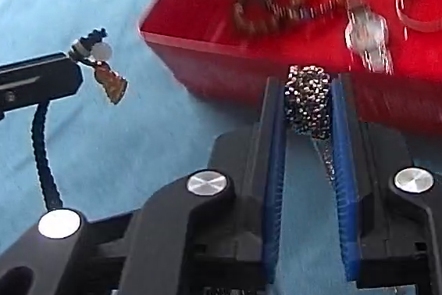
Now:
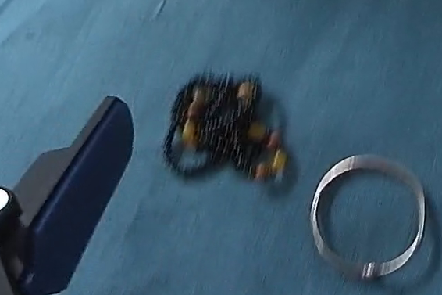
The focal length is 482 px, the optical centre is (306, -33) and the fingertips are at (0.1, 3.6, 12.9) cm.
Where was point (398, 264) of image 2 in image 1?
out of view
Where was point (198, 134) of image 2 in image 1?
out of view
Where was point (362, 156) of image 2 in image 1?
out of view
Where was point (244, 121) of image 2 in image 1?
out of view
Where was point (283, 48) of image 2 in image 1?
[279, 241]
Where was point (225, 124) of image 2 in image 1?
out of view
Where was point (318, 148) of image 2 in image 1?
out of view
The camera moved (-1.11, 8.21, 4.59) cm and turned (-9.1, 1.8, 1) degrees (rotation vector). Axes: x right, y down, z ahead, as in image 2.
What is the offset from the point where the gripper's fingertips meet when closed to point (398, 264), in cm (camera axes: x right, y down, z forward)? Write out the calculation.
Same point in image 1: out of view, so can't triangulate
Depth ≈ 15.5 cm
Right of the camera ≈ 3.5 cm
Down from the camera ≈ 11.2 cm
From the fingertips = (right, down, depth) − fingertips = (3.5, 11.2, 15.5) − (0.1, 3.6, 12.9) = (3.4, 7.6, 2.6) cm
Between the fingers? no
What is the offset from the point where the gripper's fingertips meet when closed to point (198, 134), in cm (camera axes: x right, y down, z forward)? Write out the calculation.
Same point in image 1: out of view, so can't triangulate
Depth ≈ 20.6 cm
Right of the camera ≈ -4.9 cm
Down from the camera ≈ 7.6 cm
From the fingertips = (right, down, depth) − fingertips = (-4.9, 7.6, 20.6) − (0.1, 3.6, 12.9) = (-5.0, 4.0, 7.7) cm
Between the fingers? no
